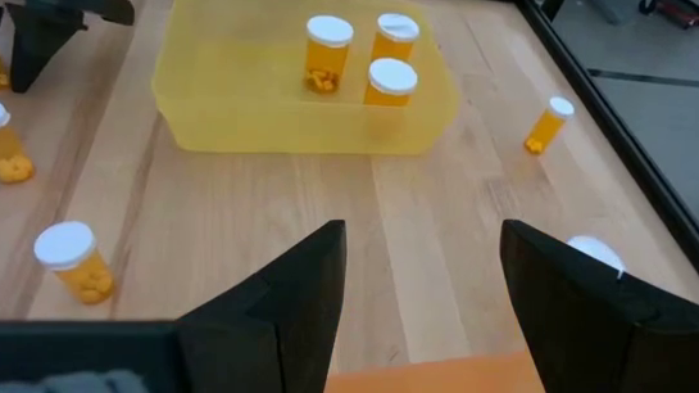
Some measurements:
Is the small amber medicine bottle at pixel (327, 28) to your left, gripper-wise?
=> Yes.
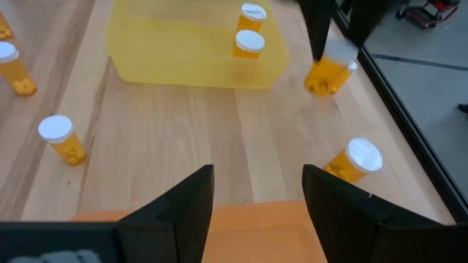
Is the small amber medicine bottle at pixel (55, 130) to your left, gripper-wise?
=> Yes.
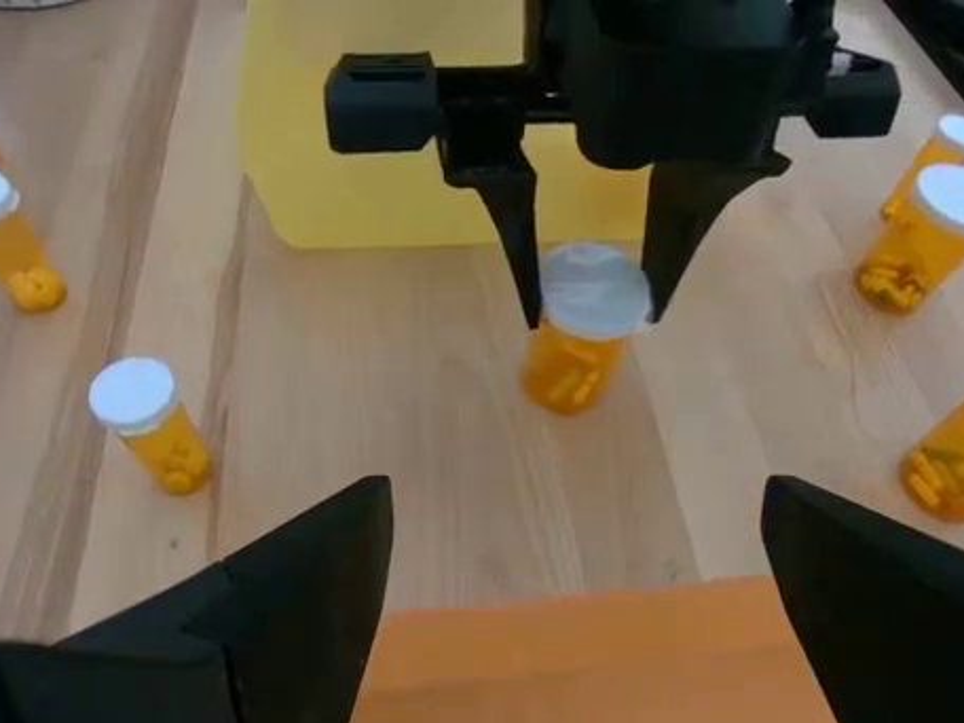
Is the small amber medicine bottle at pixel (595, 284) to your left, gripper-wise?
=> No.
